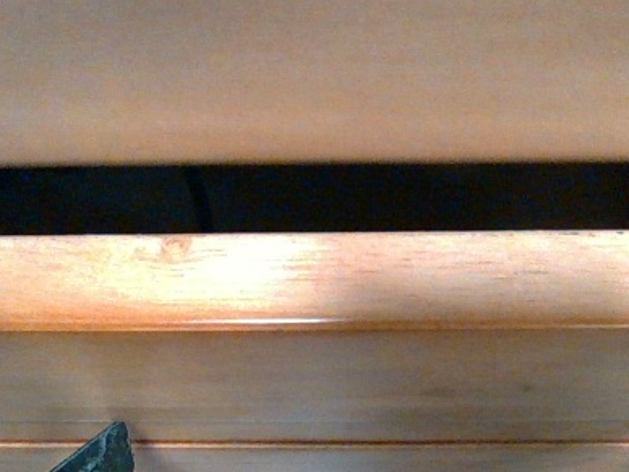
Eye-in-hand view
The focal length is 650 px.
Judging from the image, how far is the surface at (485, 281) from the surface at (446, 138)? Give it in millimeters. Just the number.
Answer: 17
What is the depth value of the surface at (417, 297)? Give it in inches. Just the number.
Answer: 2.8
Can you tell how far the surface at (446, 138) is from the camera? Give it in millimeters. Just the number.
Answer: 67
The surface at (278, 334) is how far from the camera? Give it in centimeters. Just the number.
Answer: 7.3
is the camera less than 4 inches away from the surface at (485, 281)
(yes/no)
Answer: yes
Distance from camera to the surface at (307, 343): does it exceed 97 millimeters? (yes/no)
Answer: no
